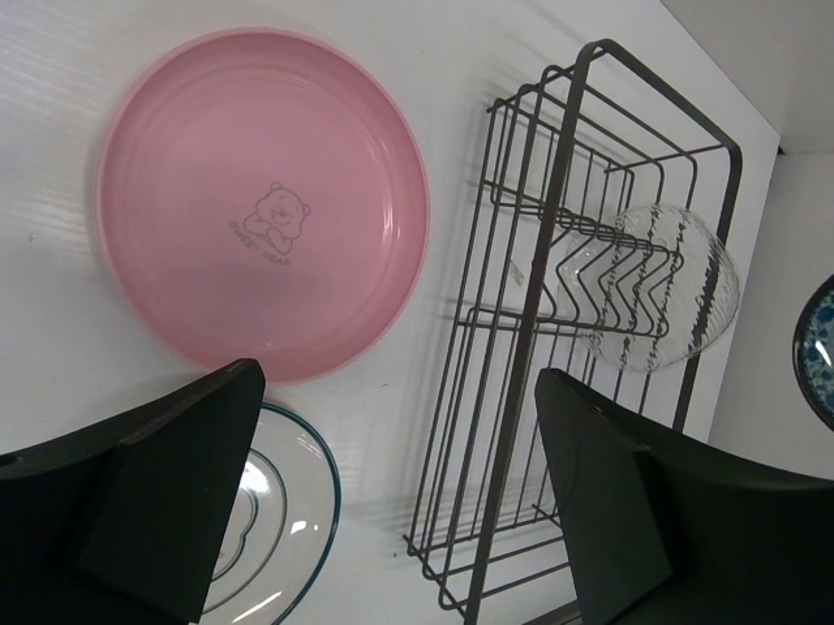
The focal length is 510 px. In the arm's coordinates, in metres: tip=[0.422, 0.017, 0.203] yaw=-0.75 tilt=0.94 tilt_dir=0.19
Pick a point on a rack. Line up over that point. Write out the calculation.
Rack: at (525, 227)
Going straight down, the gripper lands at: (206, 302)
Offset right in the picture: about 0.281 m
Offset up in the picture: about 0.043 m
Picture right, in the arm's axes = (cos(yaw), sin(yaw)) = (cos(-0.75), sin(-0.75)) = (0.732, -0.682)
Picture up, in the arm's axes = (-sin(yaw), cos(yaw)) = (0.682, 0.732)
Move = offset right * picture right + offset up * picture up = 0.281 * (0.732, -0.682) + 0.043 * (0.682, 0.732) = (0.235, -0.160) m
New position = tip + move = (0.422, 0.017) + (0.235, -0.160) = (0.657, -0.143) m
Distance to move = sqrt(0.235^2 + (-0.160)^2) = 0.284 m
Lined up before moving (within 0.02 m)? 0.284 >= 0.02, so no
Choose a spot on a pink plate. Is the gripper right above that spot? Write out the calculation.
Pink plate: at (265, 195)
Going straight down, the gripper lands at: (206, 302)
Offset right in the picture: about 0.037 m
Offset up in the picture: about 0.060 m
Picture right, in the arm's axes = (cos(yaw), sin(yaw)) = (cos(-0.75), sin(-0.75)) = (0.732, -0.682)
Picture up, in the arm's axes = (-sin(yaw), cos(yaw)) = (0.682, 0.732)
Move = offset right * picture right + offset up * picture up = 0.037 * (0.732, -0.682) + 0.060 * (0.682, 0.732) = (0.068, 0.019) m
New position = tip + move = (0.422, 0.017) + (0.068, 0.019) = (0.490, 0.036) m
Distance to move = sqrt(0.068^2 + 0.019^2) = 0.071 m
Lined up (within 0.02 m)? 0.071 >= 0.02, so no
